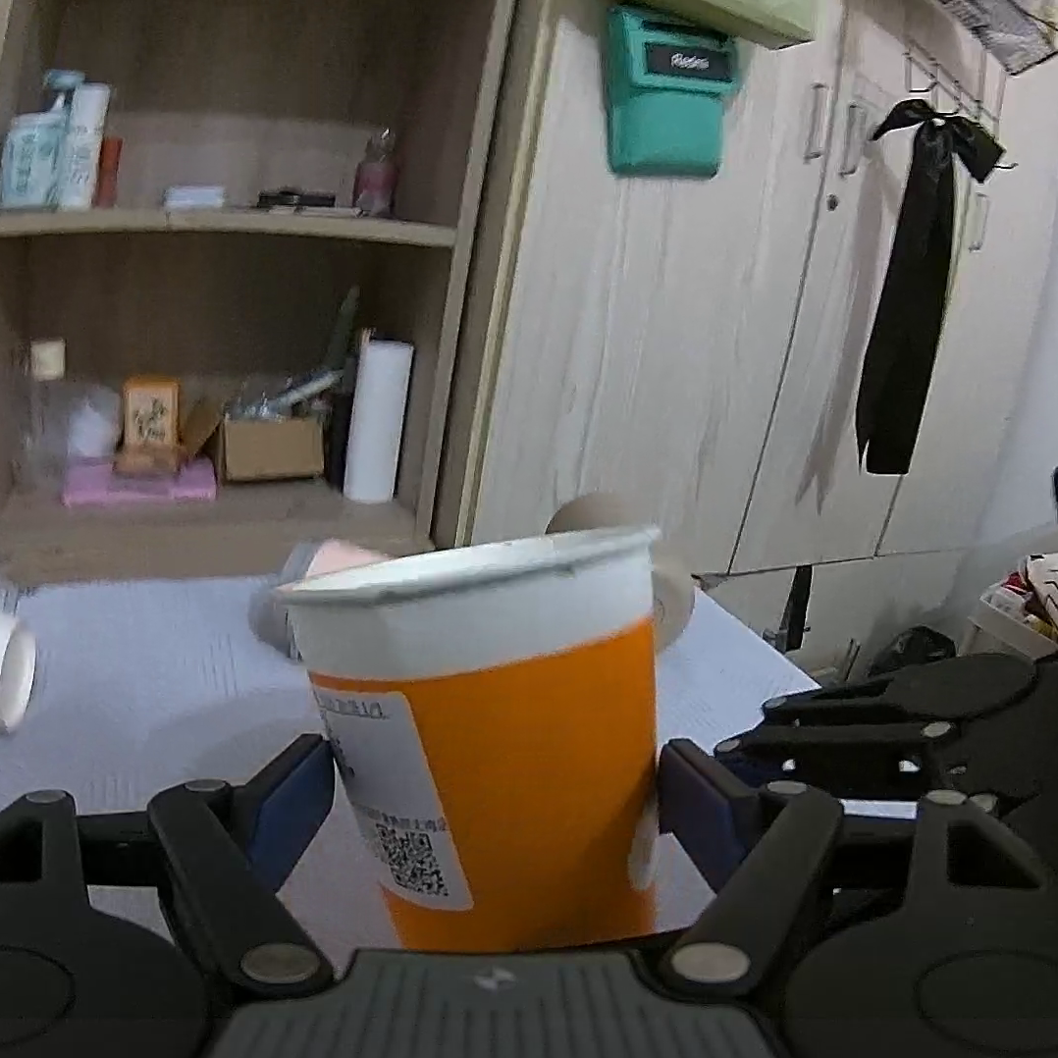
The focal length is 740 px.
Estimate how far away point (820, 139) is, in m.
0.682
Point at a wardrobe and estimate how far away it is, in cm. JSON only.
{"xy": [679, 335], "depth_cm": 73.7}
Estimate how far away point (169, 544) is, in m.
0.661
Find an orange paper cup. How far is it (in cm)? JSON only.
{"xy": [483, 685], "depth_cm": 12.5}
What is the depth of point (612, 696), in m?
0.130
